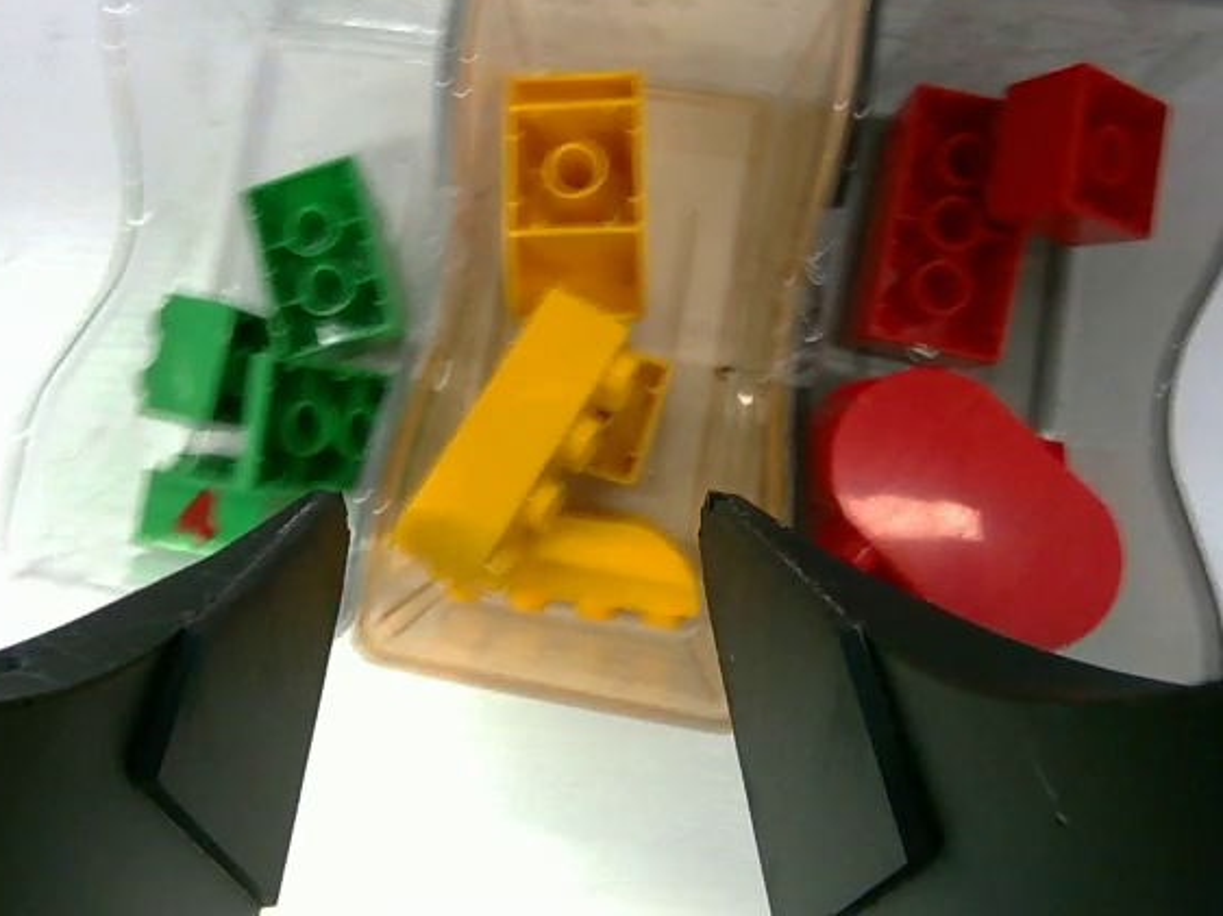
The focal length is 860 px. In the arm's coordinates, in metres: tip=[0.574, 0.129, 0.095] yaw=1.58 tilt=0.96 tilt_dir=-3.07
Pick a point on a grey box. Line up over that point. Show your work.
Grey box: at (1156, 1)
Spot straight below the gripper: (530, 506)
Offset right in the image ≈ 0.126 m
Offset up in the image ≈ 0.101 m
Image right, in the arm's axes = (cos(yaw), sin(yaw)) = (cos(1.58), sin(1.58)) = (-0.009, 1.000)
Image up, in the arm's axes = (-sin(yaw), cos(yaw)) = (-1.000, -0.009)
Move = offset right * image right + offset up * image up = 0.126 * (-0.009, 1.000) + 0.101 * (-1.000, -0.009) = (-0.102, 0.125) m
Target = tip + move = (0.574, 0.129) + (-0.102, 0.125) = (0.472, 0.254) m
Distance to move = sqrt((-0.102)^2 + 0.125^2) = 0.161 m
Lined up to begin with (within 0.02 m)? 0.161 >= 0.02, so no
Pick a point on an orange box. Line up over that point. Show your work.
Orange box: at (756, 133)
Spot straight below the gripper: (530, 506)
Offset right in the image ≈ 0.057 m
Offset up in the image ≈ 0.099 m
Image right, in the arm's axes = (cos(yaw), sin(yaw)) = (cos(1.58), sin(1.58)) = (-0.009, 1.000)
Image up, in the arm's axes = (-sin(yaw), cos(yaw)) = (-1.000, -0.009)
Move = offset right * image right + offset up * image up = 0.057 * (-0.009, 1.000) + 0.099 * (-1.000, -0.009) = (-0.100, 0.056) m
Target = tip + move = (0.574, 0.129) + (-0.100, 0.056) = (0.474, 0.185) m
Distance to move = sqrt((-0.100)^2 + 0.056^2) = 0.115 m
Lined up to begin with (within 0.02 m)? 0.115 >= 0.02, so no
